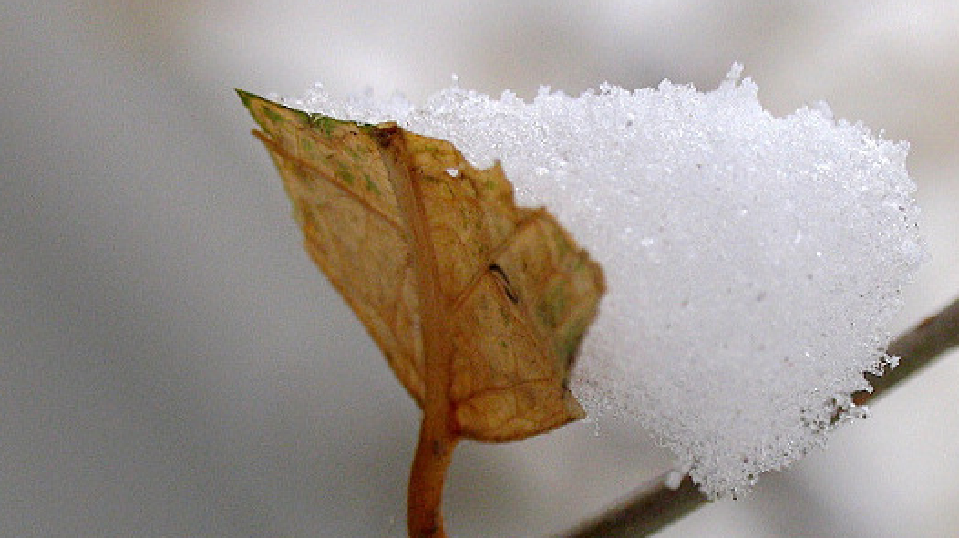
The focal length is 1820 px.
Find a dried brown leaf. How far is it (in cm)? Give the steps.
Location: (440, 267)
Opposite edges: (243, 92), (582, 413)
Span in the image = √((582 - 243)² + (413 - 92)²) = 467 px
True span ≈ 2.2 cm
Depth = focal length · true span / span in the image = 1820 · 2.2 / 467 = 8.6 cm
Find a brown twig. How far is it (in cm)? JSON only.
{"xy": [912, 347], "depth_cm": 8.8}
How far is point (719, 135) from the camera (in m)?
0.086
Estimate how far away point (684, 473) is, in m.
0.086
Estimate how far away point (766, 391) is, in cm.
8.4
